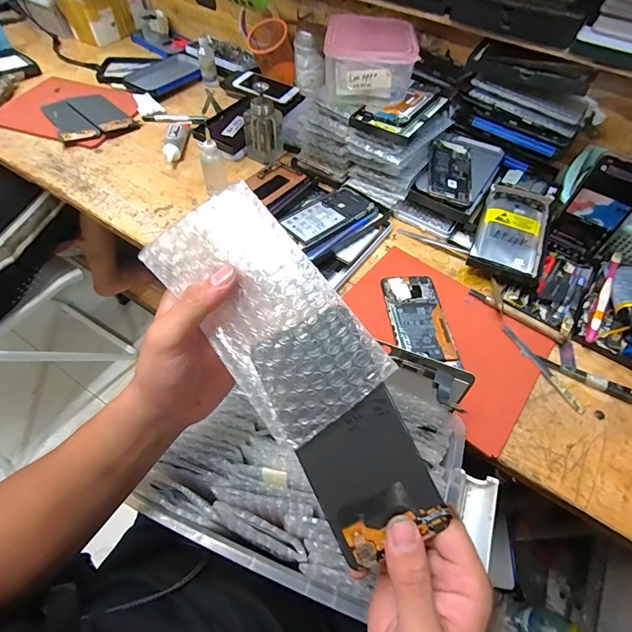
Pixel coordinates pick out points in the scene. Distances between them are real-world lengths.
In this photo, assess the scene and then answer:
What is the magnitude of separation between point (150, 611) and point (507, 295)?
531mm

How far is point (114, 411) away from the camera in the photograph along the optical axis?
262 millimetres

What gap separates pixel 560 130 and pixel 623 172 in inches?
5.36

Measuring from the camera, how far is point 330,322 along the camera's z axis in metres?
0.23

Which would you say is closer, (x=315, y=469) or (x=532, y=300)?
(x=315, y=469)

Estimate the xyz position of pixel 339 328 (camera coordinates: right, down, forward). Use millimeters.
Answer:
(15, 8, 234)

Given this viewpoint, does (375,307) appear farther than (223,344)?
Yes

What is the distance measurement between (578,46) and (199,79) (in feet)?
2.27

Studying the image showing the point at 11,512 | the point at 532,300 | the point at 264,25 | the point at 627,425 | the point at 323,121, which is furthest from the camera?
the point at 264,25

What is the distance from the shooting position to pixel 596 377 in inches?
17.41

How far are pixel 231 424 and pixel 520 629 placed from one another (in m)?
0.82

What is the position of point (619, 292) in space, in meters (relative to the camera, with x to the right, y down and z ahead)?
(0.407, -0.031, 0.491)

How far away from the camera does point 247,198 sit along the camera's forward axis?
10.10 inches

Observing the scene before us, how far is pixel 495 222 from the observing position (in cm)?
53.7

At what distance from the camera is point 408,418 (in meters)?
0.37

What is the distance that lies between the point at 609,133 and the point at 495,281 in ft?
1.07

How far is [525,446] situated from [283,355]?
325mm

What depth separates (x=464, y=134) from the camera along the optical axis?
0.64 metres

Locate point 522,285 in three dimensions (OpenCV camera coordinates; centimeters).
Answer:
(28.4, -4.1, 50.5)

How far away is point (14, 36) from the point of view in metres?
0.87

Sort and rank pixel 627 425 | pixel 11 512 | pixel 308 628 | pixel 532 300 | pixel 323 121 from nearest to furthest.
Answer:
pixel 11 512 → pixel 308 628 → pixel 627 425 → pixel 532 300 → pixel 323 121

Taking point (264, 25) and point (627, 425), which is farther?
point (264, 25)

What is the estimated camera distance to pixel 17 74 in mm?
754
